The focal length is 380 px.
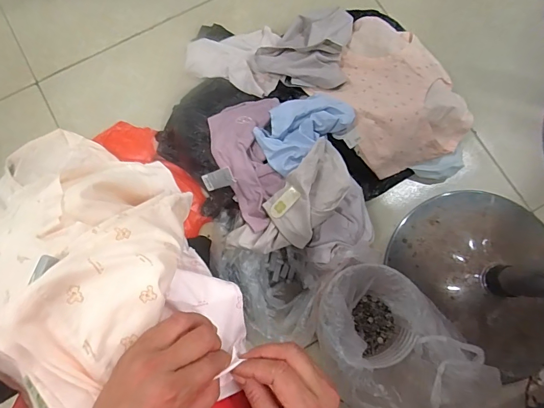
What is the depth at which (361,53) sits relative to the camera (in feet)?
2.64

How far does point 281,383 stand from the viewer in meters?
0.29

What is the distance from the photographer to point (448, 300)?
72.7 centimetres

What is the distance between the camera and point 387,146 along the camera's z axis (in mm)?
770

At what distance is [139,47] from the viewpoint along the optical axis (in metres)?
0.92

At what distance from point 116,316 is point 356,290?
437 mm

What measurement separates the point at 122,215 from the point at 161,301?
0.09 meters

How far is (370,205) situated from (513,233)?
308mm

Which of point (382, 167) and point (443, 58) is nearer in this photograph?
point (382, 167)

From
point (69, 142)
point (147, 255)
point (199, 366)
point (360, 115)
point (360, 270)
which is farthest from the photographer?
point (69, 142)

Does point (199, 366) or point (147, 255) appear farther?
point (147, 255)

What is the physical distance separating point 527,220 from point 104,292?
837mm

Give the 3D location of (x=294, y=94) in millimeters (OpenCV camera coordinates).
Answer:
(47, -234, 805)

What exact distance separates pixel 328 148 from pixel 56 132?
0.62m

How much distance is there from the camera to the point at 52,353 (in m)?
0.29

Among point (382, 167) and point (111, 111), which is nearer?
point (382, 167)

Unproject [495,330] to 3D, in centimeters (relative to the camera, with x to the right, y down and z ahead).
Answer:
(44.3, 25.1, 75.0)

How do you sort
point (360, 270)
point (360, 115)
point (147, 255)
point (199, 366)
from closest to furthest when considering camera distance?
point (199, 366) → point (147, 255) → point (360, 270) → point (360, 115)

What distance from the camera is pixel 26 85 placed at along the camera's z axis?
905 mm

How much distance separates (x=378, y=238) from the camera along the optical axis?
31.54 inches

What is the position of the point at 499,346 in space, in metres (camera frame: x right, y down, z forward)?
(0.450, 0.283, 0.751)

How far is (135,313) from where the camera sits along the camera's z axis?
0.31 metres

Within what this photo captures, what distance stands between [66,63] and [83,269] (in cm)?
80.8
